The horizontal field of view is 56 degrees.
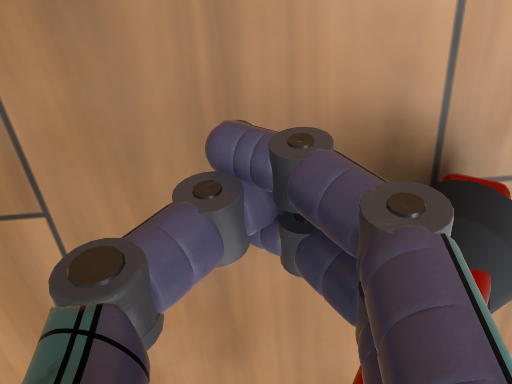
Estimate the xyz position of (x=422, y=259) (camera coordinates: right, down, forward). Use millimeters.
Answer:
(18, 7, 53)

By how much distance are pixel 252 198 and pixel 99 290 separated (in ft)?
0.098

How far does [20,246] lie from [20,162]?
0.039m

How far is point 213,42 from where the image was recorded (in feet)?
0.459

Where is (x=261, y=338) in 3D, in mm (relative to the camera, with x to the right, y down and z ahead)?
(3, 67, 219)

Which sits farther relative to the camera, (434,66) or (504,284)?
(434,66)

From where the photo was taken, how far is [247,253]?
0.618 ft

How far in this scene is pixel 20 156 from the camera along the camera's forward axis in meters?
0.162

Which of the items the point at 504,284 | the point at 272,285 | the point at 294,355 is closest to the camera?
the point at 504,284

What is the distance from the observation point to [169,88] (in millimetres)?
148

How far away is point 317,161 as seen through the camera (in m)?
0.072

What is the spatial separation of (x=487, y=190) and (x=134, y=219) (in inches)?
4.67

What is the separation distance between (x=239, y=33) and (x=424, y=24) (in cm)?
5.3

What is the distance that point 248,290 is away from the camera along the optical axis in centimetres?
20.1

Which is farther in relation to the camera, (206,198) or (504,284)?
(504,284)

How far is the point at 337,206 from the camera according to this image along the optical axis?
0.217 feet

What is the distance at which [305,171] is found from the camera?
0.236ft

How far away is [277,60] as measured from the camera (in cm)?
14.3

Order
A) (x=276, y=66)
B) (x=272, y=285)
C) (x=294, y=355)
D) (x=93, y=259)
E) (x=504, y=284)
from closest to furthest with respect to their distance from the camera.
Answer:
(x=93, y=259), (x=504, y=284), (x=276, y=66), (x=272, y=285), (x=294, y=355)

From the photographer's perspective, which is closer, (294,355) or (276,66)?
(276,66)

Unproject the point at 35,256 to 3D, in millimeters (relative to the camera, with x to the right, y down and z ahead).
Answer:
(-86, 25, 188)
